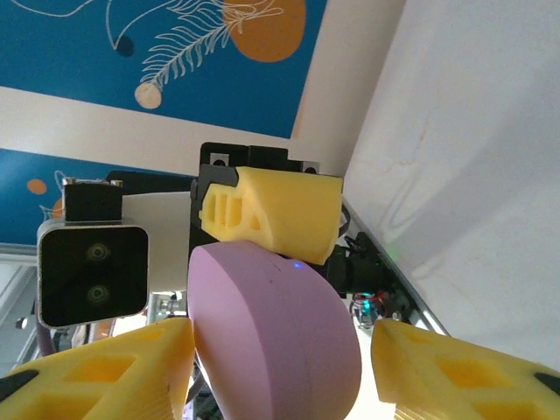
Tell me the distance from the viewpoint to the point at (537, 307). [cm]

roughly 33.6 centimeters

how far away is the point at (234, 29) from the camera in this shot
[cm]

roughly 64.3 centimeters

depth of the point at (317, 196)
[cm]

roughly 10.1 centimeters

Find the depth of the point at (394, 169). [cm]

roughly 59.7 centimeters

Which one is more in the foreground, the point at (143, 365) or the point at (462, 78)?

the point at (143, 365)

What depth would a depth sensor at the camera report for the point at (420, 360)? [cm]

roughly 6.6 centimeters

